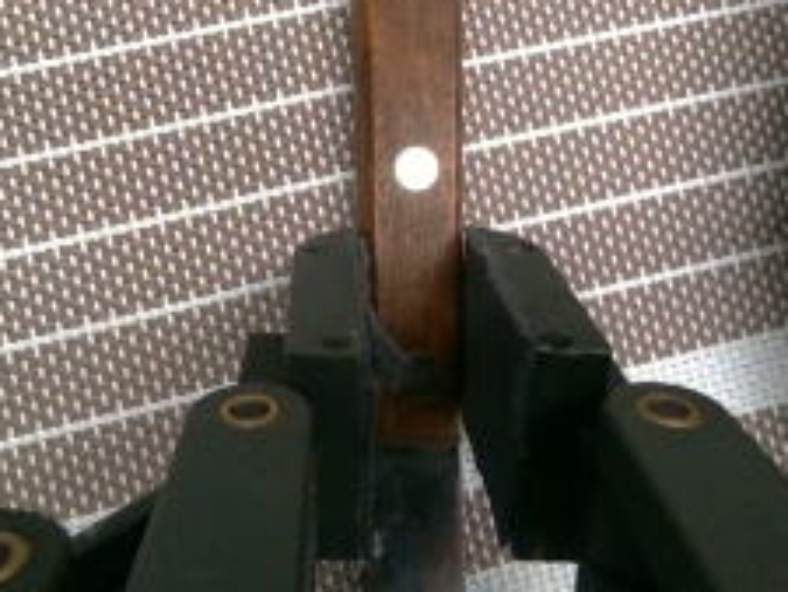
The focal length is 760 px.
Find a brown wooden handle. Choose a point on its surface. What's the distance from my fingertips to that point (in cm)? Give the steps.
Where the fingertips would meet: at (405, 327), depth ≈ 11.2 cm
Brown wooden handle: at (411, 117), depth ≈ 9.5 cm
Ahead = object depth − fingertip depth = 9.5 − 11.2 = -1.7 cm
Right of the fingertips ≈ -0.1 cm
Down from the fingertips ≈ -2.7 cm
Distance = √(ahead² + right² + down²) = √((-1.7)² + (-0.1)² + (-2.7)²) = 3.2 cm
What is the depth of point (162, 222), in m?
0.11
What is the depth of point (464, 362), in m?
0.09
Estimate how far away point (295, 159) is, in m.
0.11
